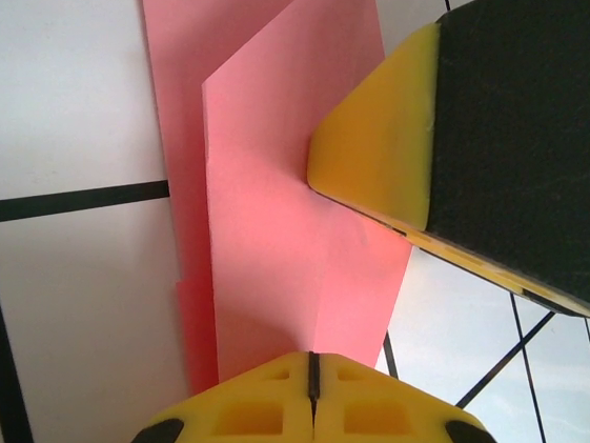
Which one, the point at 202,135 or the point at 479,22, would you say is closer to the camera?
the point at 479,22

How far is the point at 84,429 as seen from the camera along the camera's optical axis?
80 mm

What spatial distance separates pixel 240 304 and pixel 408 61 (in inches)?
2.42

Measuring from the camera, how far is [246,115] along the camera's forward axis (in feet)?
0.304

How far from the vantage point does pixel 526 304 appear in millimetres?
212

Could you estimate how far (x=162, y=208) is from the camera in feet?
0.314

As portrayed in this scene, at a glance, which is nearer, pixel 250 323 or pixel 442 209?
pixel 442 209

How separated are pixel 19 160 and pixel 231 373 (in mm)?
63

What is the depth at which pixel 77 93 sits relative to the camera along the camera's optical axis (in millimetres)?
87

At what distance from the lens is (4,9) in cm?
8.1

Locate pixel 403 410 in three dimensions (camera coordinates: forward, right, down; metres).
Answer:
(0.069, 0.018, 0.032)

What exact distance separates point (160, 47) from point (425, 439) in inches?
3.87

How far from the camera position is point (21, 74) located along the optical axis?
0.267ft

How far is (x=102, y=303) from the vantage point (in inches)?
3.35

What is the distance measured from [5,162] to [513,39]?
0.292ft

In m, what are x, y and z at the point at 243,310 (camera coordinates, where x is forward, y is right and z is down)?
(0.096, -0.012, 0.021)

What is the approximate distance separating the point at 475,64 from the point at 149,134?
0.070 m

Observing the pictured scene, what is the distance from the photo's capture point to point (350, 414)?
0.070 m

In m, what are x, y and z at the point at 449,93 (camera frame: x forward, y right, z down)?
(0.064, 0.024, -0.020)

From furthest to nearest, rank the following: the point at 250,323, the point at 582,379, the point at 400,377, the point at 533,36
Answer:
the point at 582,379 > the point at 400,377 > the point at 250,323 > the point at 533,36

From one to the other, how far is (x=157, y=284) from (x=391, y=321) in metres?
0.083

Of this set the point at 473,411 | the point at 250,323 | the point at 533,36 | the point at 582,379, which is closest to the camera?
the point at 533,36
